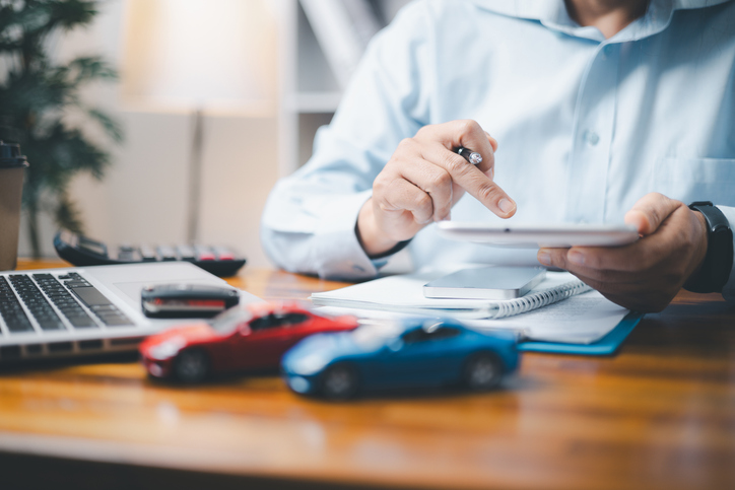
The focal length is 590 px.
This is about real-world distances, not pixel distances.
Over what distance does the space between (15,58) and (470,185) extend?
199cm

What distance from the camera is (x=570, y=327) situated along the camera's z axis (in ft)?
1.62

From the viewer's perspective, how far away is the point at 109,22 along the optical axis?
2129mm

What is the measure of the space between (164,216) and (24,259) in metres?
1.21

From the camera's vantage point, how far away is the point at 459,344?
1.16ft

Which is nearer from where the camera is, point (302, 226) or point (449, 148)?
point (449, 148)

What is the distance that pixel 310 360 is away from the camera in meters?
0.34

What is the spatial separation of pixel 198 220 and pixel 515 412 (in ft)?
6.53

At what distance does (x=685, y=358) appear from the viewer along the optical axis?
448 millimetres

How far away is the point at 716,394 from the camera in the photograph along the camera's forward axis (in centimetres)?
37

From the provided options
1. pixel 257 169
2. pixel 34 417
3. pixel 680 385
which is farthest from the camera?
pixel 257 169

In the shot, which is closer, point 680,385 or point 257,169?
point 680,385

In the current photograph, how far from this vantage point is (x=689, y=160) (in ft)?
2.89

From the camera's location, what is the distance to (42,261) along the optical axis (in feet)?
3.28

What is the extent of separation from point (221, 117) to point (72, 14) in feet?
1.87

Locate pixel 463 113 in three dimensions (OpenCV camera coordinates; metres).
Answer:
(0.17, -0.23, 1.01)

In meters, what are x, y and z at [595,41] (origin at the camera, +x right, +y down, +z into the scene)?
(0.35, -0.31, 0.90)

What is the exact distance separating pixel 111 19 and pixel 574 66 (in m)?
1.83

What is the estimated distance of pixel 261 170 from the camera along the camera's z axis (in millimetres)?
2109

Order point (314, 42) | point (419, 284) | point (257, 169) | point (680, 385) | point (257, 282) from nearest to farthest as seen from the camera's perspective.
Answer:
point (680, 385)
point (419, 284)
point (257, 282)
point (314, 42)
point (257, 169)

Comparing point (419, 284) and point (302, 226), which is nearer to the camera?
point (419, 284)

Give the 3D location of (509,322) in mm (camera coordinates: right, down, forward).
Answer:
(123, 67, 510)

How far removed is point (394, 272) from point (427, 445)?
65 cm
